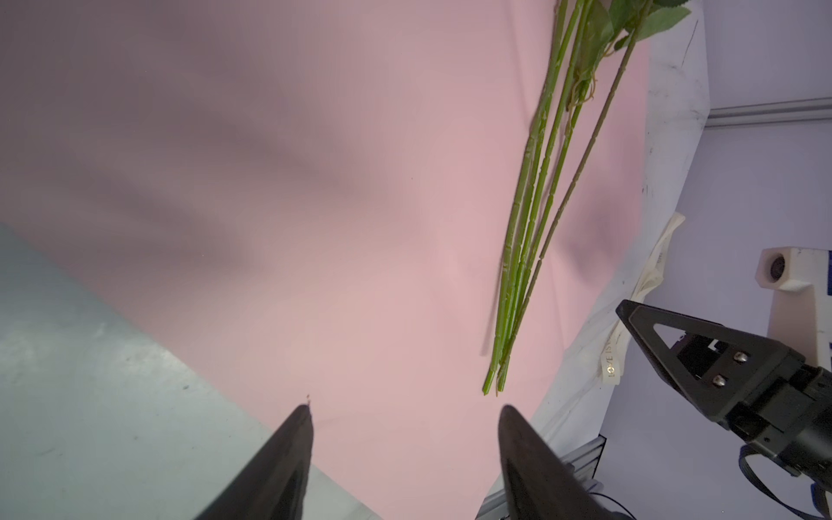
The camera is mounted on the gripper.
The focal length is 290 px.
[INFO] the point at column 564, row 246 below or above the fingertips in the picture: Above
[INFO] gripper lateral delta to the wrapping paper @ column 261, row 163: Left: 0.062 m
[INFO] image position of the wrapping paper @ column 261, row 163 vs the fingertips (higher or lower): Higher
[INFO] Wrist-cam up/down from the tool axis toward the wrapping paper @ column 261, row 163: Up
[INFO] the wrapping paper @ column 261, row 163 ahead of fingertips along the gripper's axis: 0.070 m
